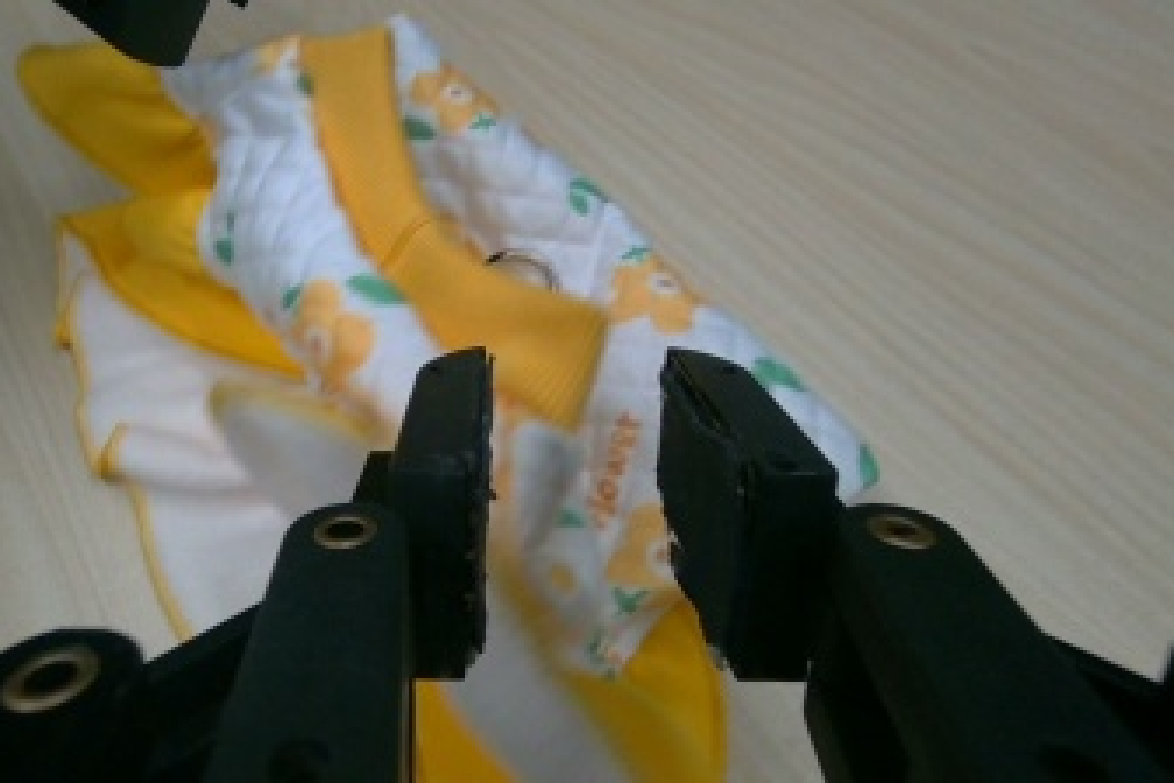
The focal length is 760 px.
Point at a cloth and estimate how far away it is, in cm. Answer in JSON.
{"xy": [333, 176], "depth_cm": 17.4}
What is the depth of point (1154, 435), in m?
0.203
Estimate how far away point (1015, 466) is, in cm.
20.0
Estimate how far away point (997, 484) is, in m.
0.198
